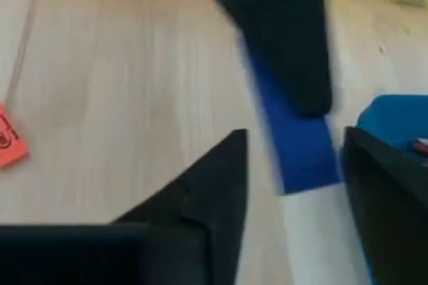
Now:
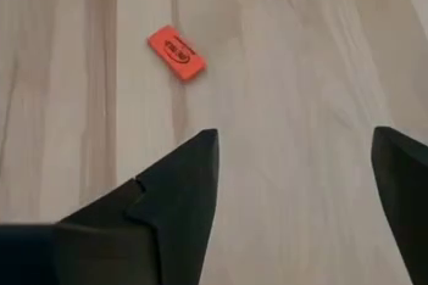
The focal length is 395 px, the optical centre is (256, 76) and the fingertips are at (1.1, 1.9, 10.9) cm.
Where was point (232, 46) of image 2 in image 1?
[67, 134]
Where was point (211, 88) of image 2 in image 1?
[28, 180]
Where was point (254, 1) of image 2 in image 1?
[107, 85]
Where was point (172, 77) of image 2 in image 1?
out of view
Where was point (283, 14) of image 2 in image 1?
[133, 103]
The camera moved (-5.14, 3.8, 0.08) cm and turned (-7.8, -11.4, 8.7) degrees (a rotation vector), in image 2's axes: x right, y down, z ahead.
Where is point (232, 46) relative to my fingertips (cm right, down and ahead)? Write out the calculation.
Match in image 1: (67, 134)
Lens distortion: small
Without the rotation = (67, 134) rotated by (7.8, 11.4, -8.7) degrees = (164, 98)
Shift in x = 164 - 232 = -68 px
Pixels from centre = 164 - 256 = -92 px
Depth = (focal length * move right - pixels from centre * move ahead) / shift = (395 * (-5.14) - (-92) * 0.08) / (-68) = (-2030.3 - (-7.36)) / (-68) = -2022.94 / (-68) = 29.7 cm
Right of the camera = (x - centre x) * depth / focal length = (232 - 256) * 29.7 / 395 = -1.8 cm
Down from the camera = (y - centre y) * depth / focal length = (46 - 76) * 29.7 / 395 = -2.3 cm
From the fingertips = (right, down, depth) - fingertips = (-1.8, -2.3, 29.7) - (1.1, 1.9, 10.9) = (-2.9, -4.2, 18.8) cm
Between the fingers? no
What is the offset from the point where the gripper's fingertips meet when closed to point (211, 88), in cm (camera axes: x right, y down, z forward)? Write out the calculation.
Match in image 1: (28, 180)
Lens distortion: small
Without the rotation = (28, 180) rotated by (7.8, 11.4, -8.7) degrees = (140, 142)
Shift in x = 140 - 211 = -71 px
Pixels from centre = 140 - 256 = -116 px
Depth = (focal length * move right - pixels from centre * move ahead) / shift = (395 * (-5.14) - (-116) * 0.08) / (-71) = (-2030.3 - (-9.28)) / (-71) = -2021.02 / (-71) = 28.5 cm
Right of the camera = (x - centre x) * depth / focal length = (211 - 256) * 28.5 / 395 = -3.2 cm
Down from the camera = (y - centre y) * depth / focal length = (88 - 76) * 28.5 / 395 = 0.9 cm
From the fingertips = (right, down, depth) - fingertips = (-3.2, 0.9, 28.5) - (1.1, 1.9, 10.9) = (-4.3, -1.0, 17.6) cm
Between the fingers? no
